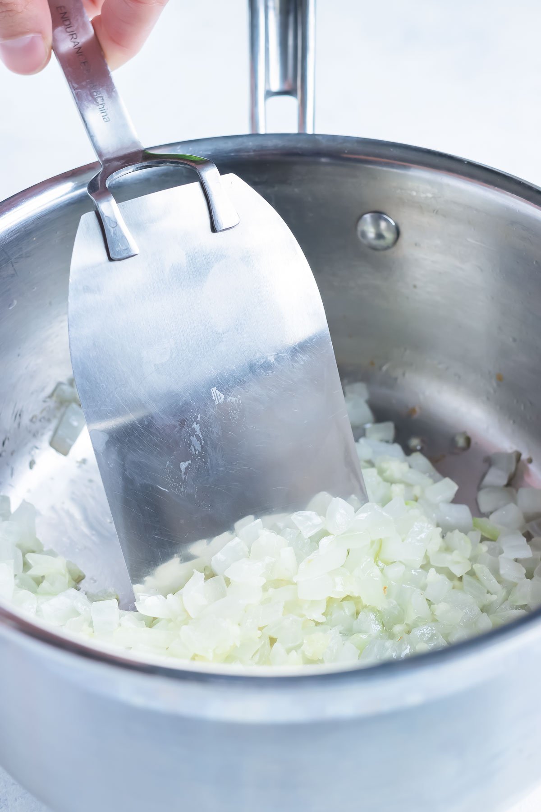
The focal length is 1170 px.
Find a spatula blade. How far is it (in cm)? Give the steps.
Location: (204, 373)
Opposite edges: (178, 187), (227, 528)
Size in pixels = √((227 − 178)² + (528 − 187)²) = 345 px
Physical size ≈ 10.5 cm
Depth = focal length × physical size ÷ size in pixels = 1170 × 10.5 ÷ 345 = 35.6 cm
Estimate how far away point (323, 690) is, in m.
0.24
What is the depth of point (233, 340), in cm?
35.9
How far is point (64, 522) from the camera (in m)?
0.40
